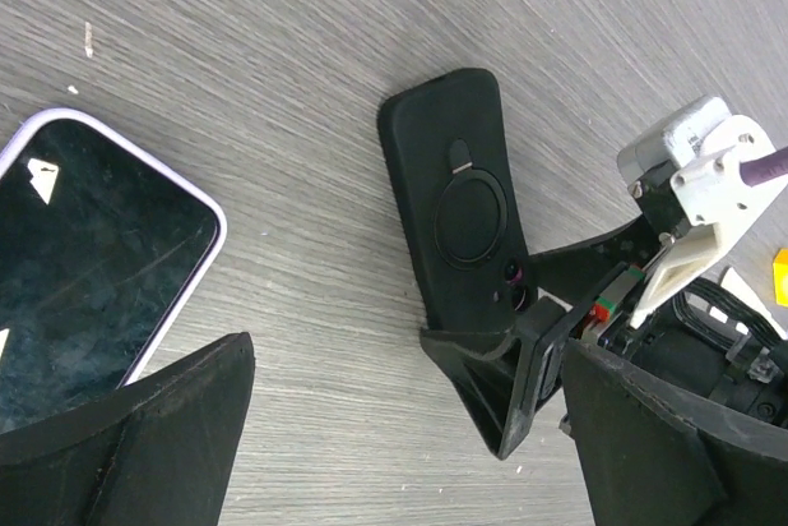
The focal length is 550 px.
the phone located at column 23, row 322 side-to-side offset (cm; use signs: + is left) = 13
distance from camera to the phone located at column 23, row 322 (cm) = 18
